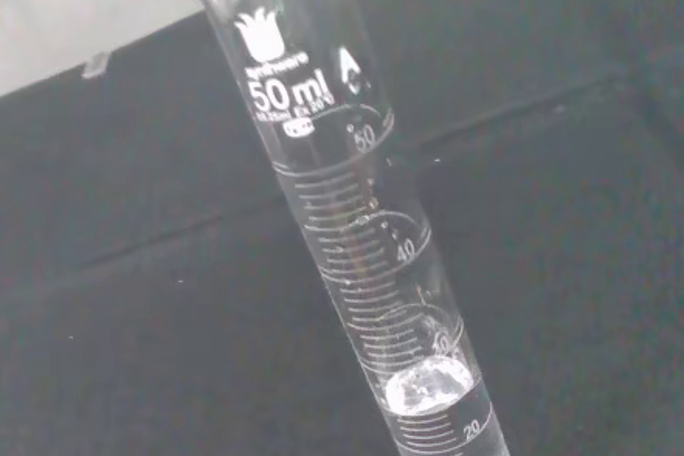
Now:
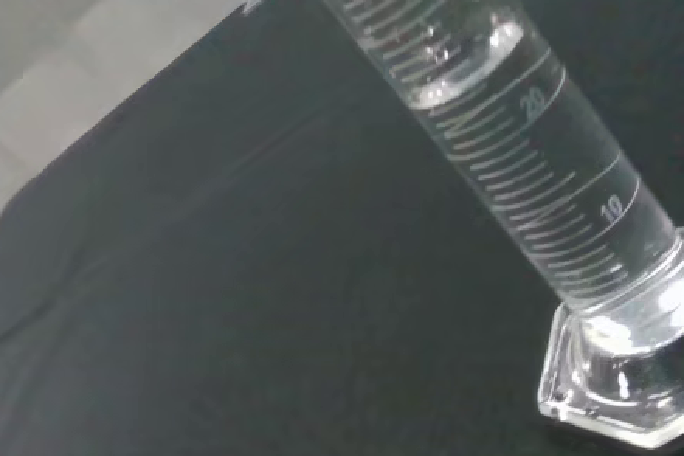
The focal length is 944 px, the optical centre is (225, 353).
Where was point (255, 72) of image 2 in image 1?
[98, 152]
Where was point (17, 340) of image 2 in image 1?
out of view
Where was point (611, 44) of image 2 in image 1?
[449, 275]
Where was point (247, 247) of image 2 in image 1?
[104, 355]
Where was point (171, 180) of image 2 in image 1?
[6, 243]
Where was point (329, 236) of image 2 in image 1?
[193, 373]
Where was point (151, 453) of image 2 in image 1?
out of view
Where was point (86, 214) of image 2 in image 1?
out of view
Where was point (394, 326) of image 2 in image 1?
out of view
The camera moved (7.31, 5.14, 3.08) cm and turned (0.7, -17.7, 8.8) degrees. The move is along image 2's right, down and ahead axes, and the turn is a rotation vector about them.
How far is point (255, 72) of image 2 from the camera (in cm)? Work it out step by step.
Same point in image 1: (98, 152)
Lens distortion: small
Without the rotation = (98, 152) rotated by (-0.7, 17.7, -8.8) degrees = (362, 163)
Shift in x = 362 - 255 = 107 px
Pixels from centre = 362 - 225 = 137 px
Depth = (focal length * move right - pixels from centre * move ahead) / shift = (944 * 7.31 - 137 * 3.08) / 107 = (6900.64 - 421.96) / 107 = 6478.68 / 107 = 60.5 cm
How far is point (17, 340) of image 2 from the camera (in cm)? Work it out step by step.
Same point in image 1: out of view, so can't triangulate
Depth by eye ~ 57.8 cm
